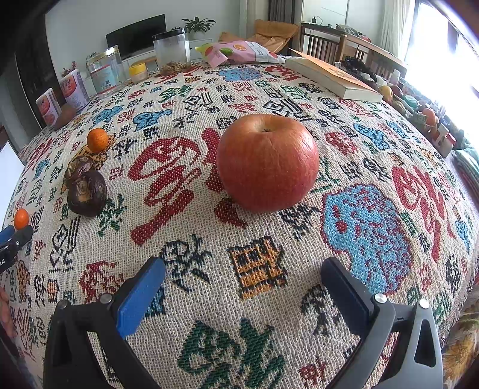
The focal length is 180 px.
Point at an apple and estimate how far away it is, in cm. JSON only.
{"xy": [267, 162], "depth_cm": 9.1}
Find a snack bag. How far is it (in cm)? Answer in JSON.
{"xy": [239, 51], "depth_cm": 31.1}
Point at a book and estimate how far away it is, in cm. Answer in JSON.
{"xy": [332, 78], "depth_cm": 25.0}
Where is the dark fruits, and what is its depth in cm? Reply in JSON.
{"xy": [87, 188], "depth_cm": 11.5}
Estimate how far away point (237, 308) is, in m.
0.095
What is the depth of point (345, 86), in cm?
23.4
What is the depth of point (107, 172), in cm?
15.6
